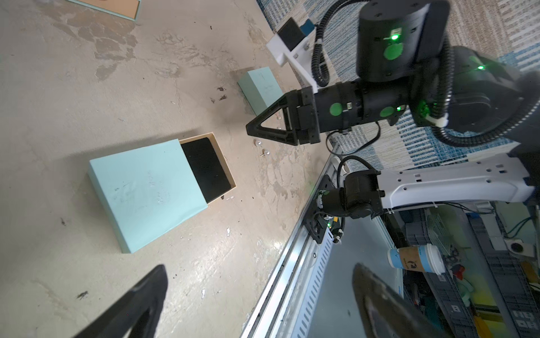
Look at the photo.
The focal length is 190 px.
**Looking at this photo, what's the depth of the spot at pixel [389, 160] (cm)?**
65.3 cm

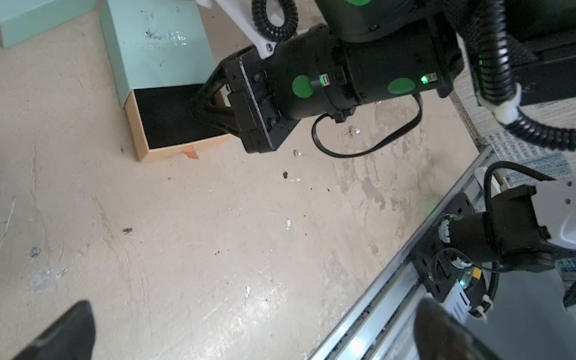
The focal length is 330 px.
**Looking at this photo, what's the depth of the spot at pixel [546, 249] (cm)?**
41.8 cm

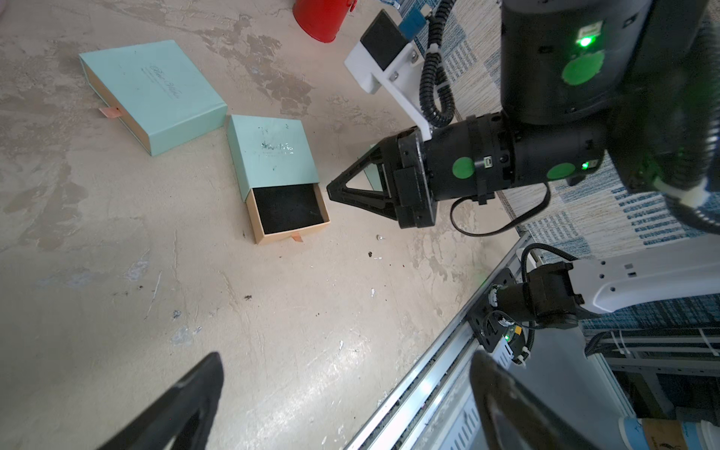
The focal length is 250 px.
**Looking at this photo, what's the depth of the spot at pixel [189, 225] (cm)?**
25.5 cm

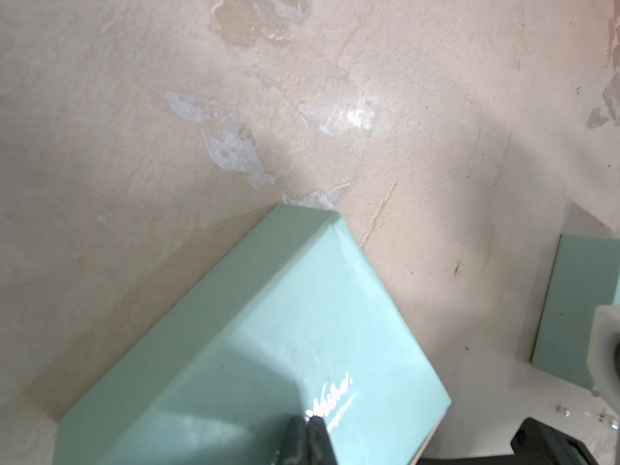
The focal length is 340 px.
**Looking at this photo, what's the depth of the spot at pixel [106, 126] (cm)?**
8.9 cm

